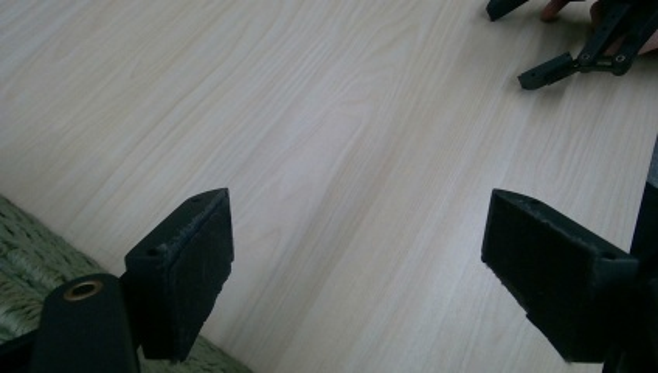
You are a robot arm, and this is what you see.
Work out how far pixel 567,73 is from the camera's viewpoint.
Maybe 11.0 inches.
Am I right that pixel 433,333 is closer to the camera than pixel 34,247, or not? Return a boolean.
false
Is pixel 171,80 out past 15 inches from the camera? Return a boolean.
false
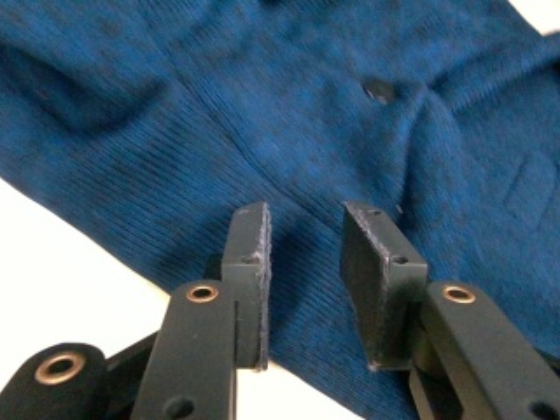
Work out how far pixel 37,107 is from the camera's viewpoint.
Maybe 4.0 inches.
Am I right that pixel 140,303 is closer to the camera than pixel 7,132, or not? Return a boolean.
false
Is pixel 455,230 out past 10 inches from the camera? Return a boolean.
false
